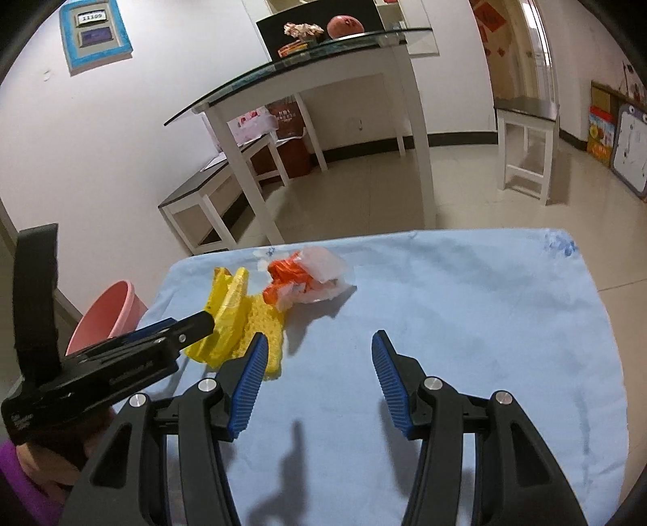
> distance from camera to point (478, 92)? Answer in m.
1.171
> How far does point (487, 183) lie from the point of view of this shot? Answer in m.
1.081
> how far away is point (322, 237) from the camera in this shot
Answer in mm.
1156
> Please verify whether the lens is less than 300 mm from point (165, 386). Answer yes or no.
yes
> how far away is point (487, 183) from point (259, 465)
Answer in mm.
1491
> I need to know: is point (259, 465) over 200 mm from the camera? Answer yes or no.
no
